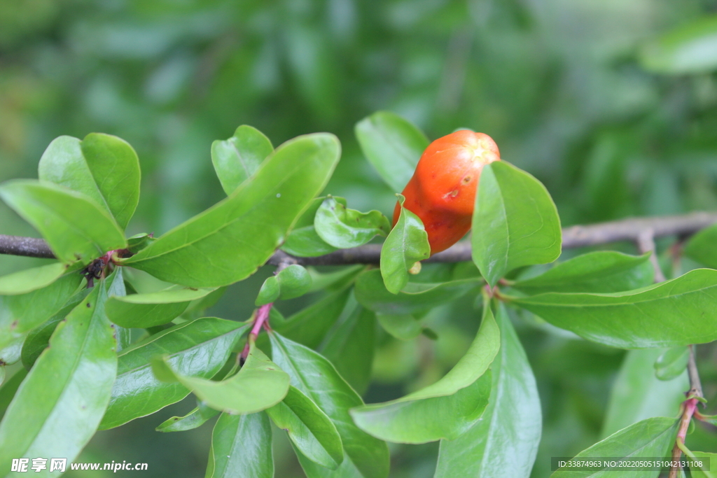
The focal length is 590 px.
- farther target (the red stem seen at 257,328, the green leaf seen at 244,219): the red stem
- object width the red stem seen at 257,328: 2 mm
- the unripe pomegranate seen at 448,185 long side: 29 mm
